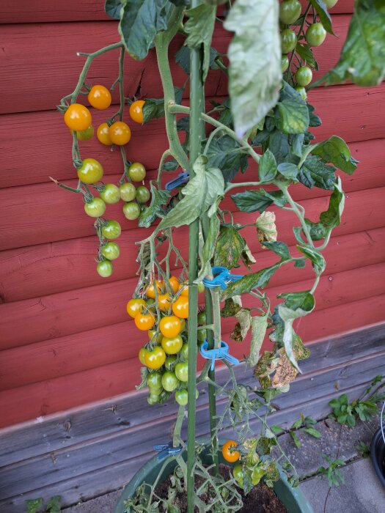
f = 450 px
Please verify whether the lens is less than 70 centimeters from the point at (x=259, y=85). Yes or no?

Yes

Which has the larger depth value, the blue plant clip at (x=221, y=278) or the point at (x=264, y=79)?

The blue plant clip at (x=221, y=278)

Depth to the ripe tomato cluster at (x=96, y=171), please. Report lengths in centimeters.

Roughly 56.9 centimeters

